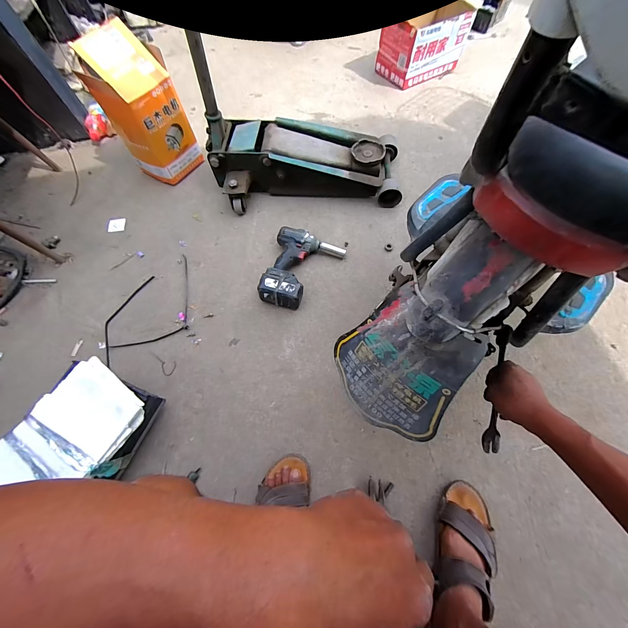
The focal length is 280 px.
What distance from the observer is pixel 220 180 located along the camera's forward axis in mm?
858

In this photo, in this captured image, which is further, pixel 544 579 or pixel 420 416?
pixel 544 579

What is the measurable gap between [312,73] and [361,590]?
152.0cm

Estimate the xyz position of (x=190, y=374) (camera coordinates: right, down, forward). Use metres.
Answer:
(-0.306, 0.151, 0.692)

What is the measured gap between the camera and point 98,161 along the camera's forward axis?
97.1 centimetres

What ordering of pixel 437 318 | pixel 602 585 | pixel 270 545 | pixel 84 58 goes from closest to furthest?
pixel 270 545, pixel 437 318, pixel 602 585, pixel 84 58

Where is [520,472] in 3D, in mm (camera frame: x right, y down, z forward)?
(442, 338, 598)

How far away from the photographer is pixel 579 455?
331 millimetres

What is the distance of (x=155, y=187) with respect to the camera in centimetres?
92.9

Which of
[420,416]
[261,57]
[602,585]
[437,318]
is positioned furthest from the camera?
[261,57]

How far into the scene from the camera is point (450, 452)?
0.62m

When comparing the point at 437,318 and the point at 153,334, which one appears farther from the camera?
the point at 153,334

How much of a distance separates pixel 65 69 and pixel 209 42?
1.907 ft

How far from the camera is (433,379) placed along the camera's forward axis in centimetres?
40.6

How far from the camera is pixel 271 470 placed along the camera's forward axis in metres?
0.60

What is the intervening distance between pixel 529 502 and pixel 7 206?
1663mm

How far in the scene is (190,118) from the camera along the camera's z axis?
1.03 meters

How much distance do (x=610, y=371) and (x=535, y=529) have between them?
0.41 meters

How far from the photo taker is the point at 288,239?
0.79 meters

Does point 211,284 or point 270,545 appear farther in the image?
point 211,284

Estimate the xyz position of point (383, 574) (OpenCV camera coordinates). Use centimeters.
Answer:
(4.1, 15.2, 16.5)

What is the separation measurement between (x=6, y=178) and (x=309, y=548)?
1.46m

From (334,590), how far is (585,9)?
0.933 ft
